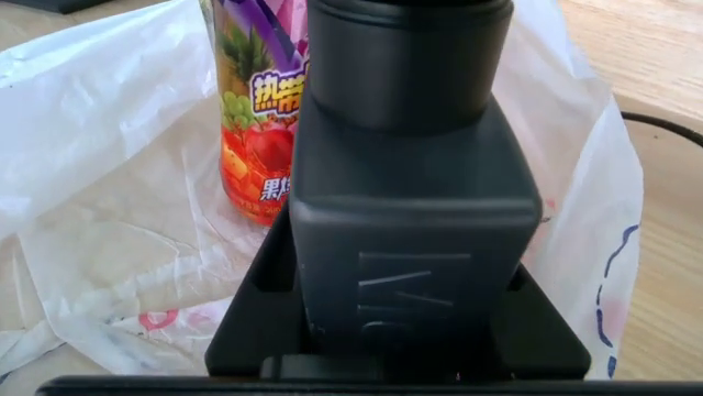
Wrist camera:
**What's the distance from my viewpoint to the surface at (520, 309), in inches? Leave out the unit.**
3.1

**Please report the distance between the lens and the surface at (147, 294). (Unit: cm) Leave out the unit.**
14.9

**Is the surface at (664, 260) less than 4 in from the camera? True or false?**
false

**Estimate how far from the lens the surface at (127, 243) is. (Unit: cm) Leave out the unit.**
16.1

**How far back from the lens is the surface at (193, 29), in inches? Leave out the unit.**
6.7

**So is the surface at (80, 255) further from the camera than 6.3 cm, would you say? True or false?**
true

